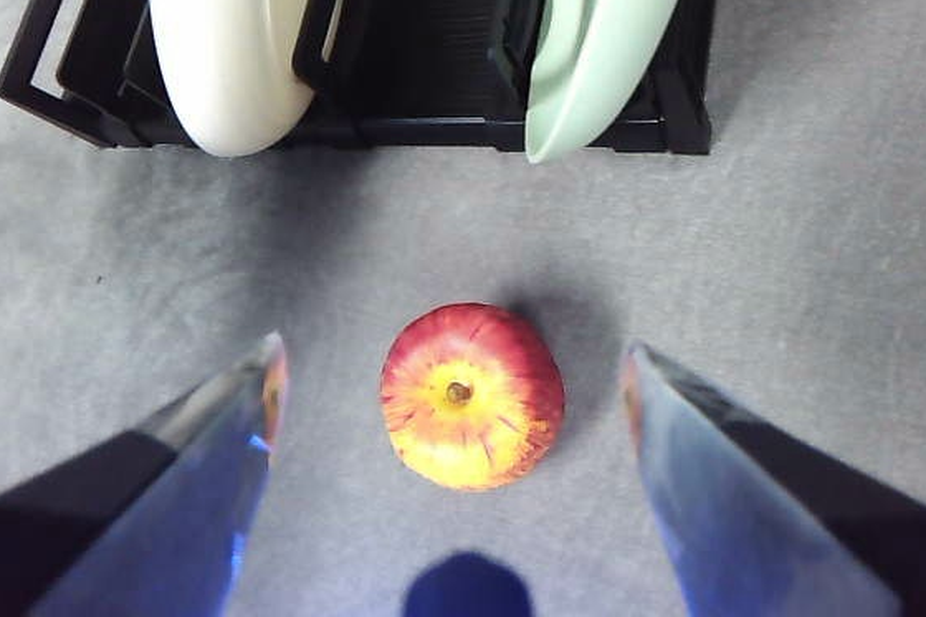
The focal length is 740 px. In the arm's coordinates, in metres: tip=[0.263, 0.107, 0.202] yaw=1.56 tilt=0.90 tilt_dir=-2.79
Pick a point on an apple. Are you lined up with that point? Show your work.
Apple: at (470, 396)
Spot straight below the gripper: (650, 482)
Offset right in the picture ≈ -0.052 m
Offset up in the picture ≈ 0.025 m
Picture right, in the arm's axes = (cos(yaw), sin(yaw)) = (cos(1.56), sin(1.56)) = (0.011, 1.000)
Picture up, in the arm's axes = (-sin(yaw), cos(yaw)) = (-1.000, 0.011)
Move = offset right · picture right + offset up · picture up = -0.052 · (0.011, 1.000) + 0.025 · (-1.000, 0.011) = (-0.026, -0.052) m
New position = tip + move = (0.263, 0.107) + (-0.026, -0.052) = (0.237, 0.055) m
Length of the move = √((-0.026)² + (-0.052)²) = 0.058 m
Lined up (within 0.02 m)? 0.058 ≥ 0.02, so no
